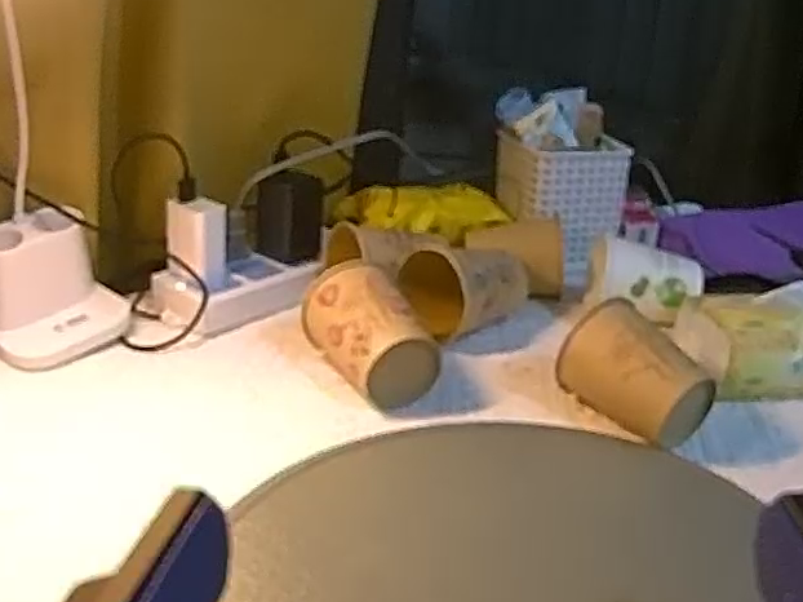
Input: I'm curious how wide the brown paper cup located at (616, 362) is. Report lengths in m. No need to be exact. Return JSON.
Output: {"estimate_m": 0.06}
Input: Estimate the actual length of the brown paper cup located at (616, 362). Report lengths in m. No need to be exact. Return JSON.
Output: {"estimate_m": 0.10}
